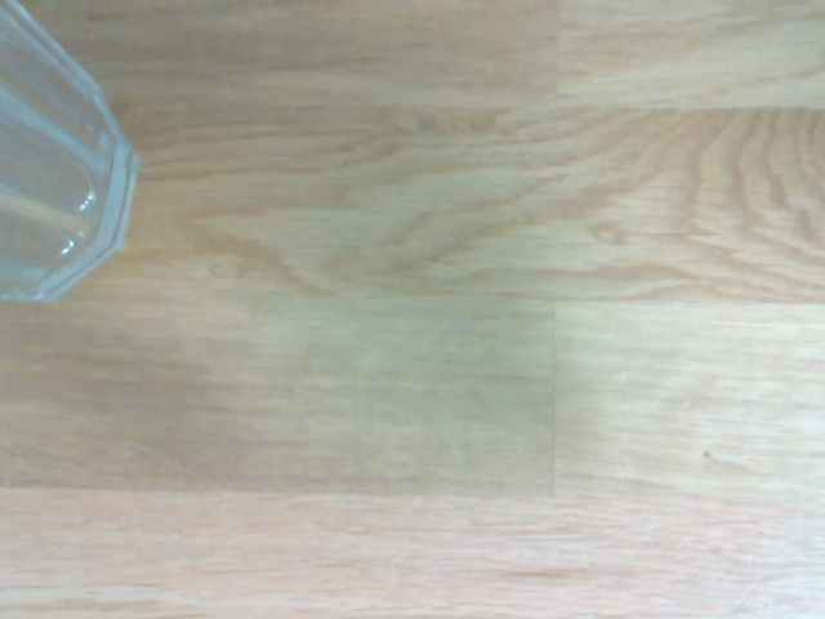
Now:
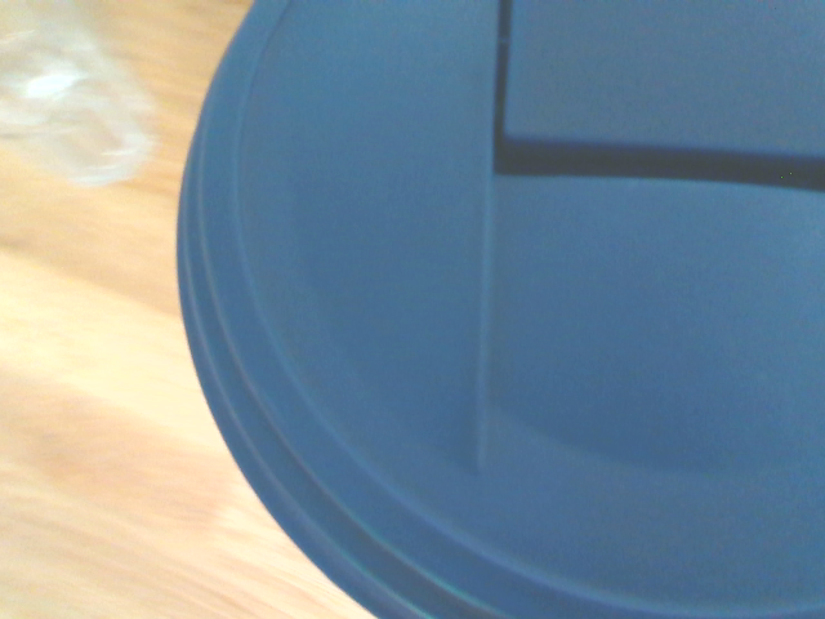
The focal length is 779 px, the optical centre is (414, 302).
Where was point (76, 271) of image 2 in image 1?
[100, 480]
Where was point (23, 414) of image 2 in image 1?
out of view
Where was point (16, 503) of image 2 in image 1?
out of view
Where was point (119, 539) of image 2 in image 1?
out of view
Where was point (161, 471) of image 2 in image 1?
out of view
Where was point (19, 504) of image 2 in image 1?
out of view
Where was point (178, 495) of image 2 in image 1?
out of view
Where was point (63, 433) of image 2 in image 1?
out of view
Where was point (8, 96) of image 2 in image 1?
out of view
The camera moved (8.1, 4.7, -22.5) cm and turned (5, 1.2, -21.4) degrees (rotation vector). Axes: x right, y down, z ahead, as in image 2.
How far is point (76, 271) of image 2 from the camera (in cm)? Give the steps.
Same point in image 1: (100, 480)
Lens distortion: small
With the camera's turn undone = (100, 480) rotated by (-5, -1.2, 21.4) degrees = (18, 419)
Disparity in y = 419 - 271 = 148 px
Pixels from centre = 419 - 302 = 117 px
Depth = (focal length × move down - pixels from centre × move ahead) / disparity = (779 × 4.7 - 117 × (-22.5)) / 148 = (3661.3 - (-2632.5)) / 148 = 6293.8 / 148 = 42.5 cm
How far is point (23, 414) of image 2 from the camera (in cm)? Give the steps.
Same point in image 1: out of view, so can't triangulate
Estimated depth ≈ 40.7 cm
